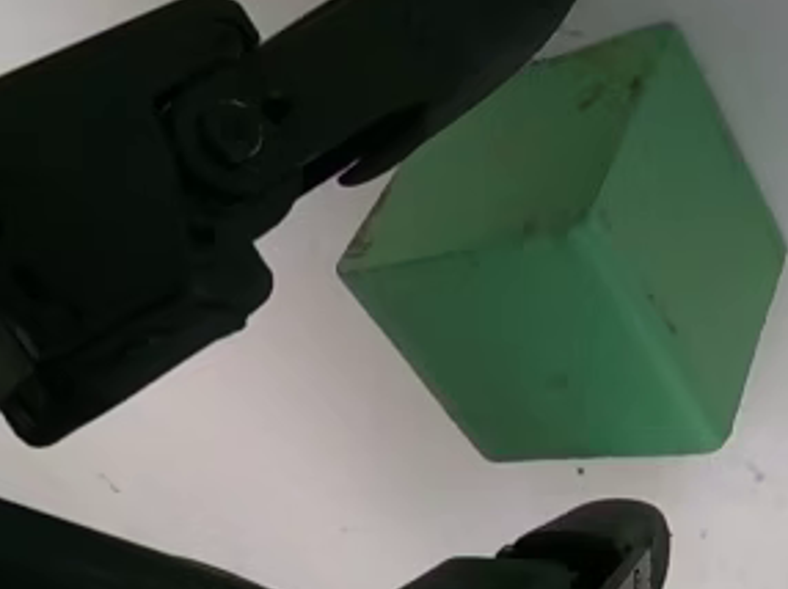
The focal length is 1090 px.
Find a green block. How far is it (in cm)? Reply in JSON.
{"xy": [571, 260], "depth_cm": 14.5}
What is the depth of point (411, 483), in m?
0.326
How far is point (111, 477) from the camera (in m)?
0.442
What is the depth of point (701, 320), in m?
0.160
